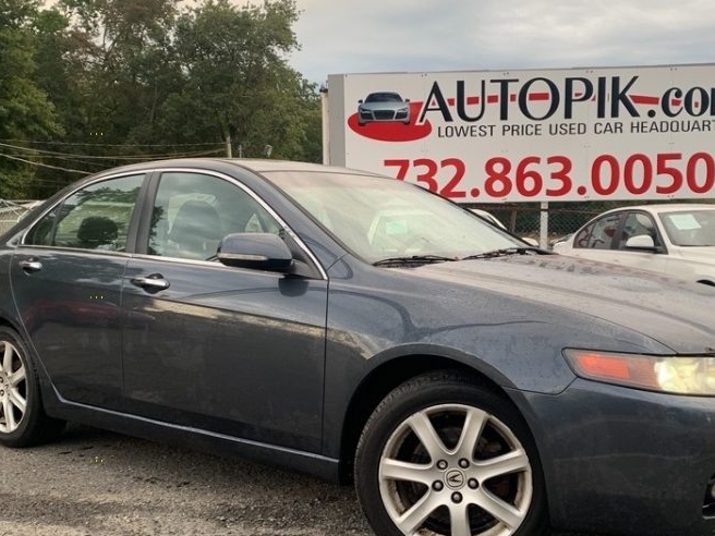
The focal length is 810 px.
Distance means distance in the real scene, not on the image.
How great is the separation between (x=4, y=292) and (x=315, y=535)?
239cm

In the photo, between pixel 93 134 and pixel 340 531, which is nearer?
pixel 340 531

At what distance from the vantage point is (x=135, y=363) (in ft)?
12.2

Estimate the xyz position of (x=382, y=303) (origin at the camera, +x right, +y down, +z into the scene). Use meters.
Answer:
(0.09, 0.13, 2.98)

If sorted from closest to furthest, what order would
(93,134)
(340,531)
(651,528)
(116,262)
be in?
(651,528), (340,531), (116,262), (93,134)

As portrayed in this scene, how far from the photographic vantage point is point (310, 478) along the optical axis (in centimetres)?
390

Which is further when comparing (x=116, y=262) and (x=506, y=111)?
(x=506, y=111)

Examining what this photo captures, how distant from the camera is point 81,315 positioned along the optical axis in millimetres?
4005

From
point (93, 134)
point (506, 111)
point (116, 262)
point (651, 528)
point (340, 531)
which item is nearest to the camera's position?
point (651, 528)

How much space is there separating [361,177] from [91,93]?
180 ft

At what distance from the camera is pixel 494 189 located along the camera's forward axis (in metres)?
12.4

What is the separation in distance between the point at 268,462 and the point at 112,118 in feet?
182

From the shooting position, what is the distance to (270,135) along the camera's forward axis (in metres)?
52.4

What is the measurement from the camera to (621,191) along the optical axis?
12.2 meters

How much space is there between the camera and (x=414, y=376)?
9.66ft

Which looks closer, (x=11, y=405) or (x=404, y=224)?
(x=404, y=224)

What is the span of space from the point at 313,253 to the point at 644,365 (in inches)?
54.2

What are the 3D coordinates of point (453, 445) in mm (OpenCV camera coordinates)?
(340, 624, 2806)

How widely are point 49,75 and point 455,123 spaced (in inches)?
1896

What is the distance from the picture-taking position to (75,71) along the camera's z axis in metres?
55.1

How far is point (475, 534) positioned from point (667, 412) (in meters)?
0.81

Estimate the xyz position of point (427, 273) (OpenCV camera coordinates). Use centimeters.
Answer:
(27, 2, 310)

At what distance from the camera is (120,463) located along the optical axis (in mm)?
4230
